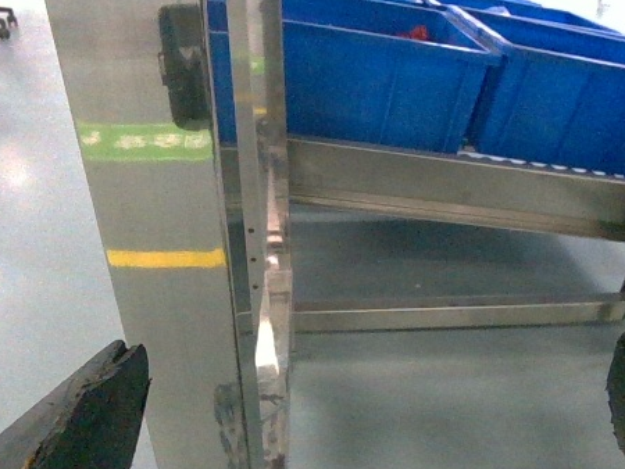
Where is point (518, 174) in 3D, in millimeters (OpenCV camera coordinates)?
(309, -92, 826)

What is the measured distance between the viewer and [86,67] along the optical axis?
13.7 cm

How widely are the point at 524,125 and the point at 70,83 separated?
2.691 ft

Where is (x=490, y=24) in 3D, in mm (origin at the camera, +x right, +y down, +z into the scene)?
(350, -416, 1076)

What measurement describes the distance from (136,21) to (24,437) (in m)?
0.100

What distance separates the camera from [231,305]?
0.173 metres

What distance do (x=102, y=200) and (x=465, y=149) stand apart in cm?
80.2

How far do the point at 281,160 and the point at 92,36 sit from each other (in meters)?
0.595

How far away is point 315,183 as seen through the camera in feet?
2.712

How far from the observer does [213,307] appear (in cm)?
17.2

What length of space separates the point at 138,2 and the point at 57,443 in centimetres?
10.3

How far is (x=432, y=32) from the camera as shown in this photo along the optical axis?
3.442ft

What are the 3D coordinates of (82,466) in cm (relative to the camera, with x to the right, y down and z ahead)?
(-3.3, 3.3, 7.9)

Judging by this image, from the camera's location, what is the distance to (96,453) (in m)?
0.083

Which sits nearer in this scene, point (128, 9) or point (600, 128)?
point (128, 9)

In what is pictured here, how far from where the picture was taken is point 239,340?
18.3 cm

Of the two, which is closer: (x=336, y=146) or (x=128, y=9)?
(x=128, y=9)

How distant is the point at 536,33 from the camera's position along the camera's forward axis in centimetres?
108.8

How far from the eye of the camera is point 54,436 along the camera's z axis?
2.86 inches
